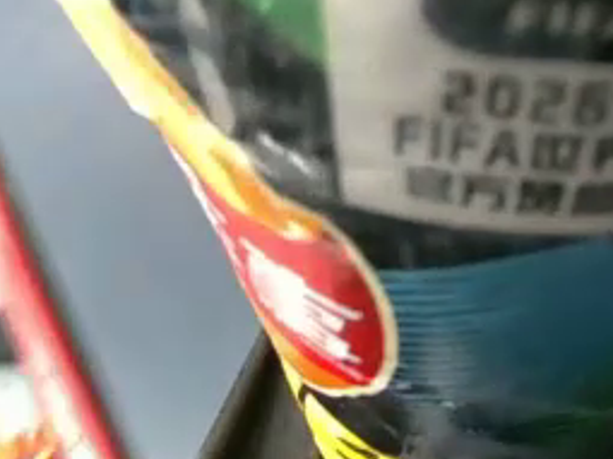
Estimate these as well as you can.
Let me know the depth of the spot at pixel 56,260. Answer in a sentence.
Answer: It's roughly 37.9 cm from the lens.
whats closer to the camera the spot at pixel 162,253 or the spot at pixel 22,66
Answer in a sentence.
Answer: That would be the spot at pixel 162,253.
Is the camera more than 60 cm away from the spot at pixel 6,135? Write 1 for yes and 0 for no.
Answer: 0
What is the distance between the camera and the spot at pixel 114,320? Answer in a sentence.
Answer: That's 35.4 cm.
